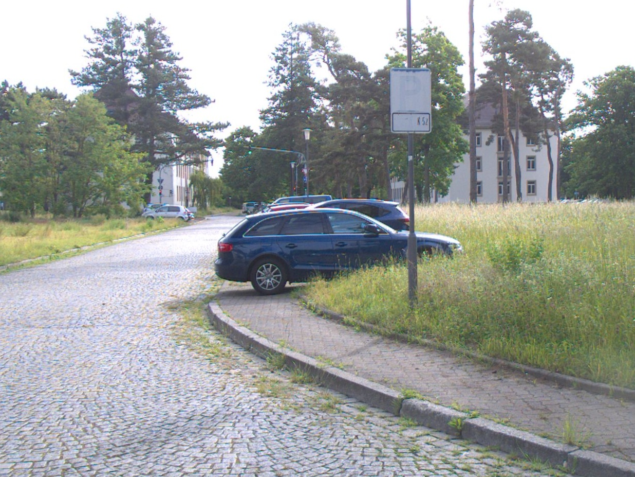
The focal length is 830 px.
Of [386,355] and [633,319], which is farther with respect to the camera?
[386,355]

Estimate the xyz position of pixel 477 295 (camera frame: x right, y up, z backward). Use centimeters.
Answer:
(178, -60, -913)

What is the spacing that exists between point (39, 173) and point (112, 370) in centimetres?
6154

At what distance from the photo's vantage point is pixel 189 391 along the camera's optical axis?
717 centimetres

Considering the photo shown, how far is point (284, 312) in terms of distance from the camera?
1176cm

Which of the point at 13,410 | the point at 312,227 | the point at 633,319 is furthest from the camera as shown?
the point at 312,227

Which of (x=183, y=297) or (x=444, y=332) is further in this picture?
(x=183, y=297)

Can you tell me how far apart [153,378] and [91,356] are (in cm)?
140

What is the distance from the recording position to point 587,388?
21.6ft

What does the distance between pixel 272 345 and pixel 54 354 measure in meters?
2.30

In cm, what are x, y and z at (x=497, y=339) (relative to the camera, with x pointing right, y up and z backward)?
(172, -92, -788)

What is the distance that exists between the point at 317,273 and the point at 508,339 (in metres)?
7.07

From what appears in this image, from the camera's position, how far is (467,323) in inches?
335

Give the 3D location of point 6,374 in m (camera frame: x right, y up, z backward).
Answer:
(-2.86, -1.20, -8.02)

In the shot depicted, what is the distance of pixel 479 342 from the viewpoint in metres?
8.12

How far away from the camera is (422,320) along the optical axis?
911 centimetres

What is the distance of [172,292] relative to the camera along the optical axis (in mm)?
15979

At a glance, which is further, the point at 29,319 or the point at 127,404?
the point at 29,319

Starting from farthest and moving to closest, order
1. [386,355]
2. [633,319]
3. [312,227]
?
[312,227]
[386,355]
[633,319]

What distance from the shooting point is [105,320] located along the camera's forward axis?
39.1ft

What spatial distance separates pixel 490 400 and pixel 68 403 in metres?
3.30

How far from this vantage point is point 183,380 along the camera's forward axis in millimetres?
7692

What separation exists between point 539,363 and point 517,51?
67.0 metres
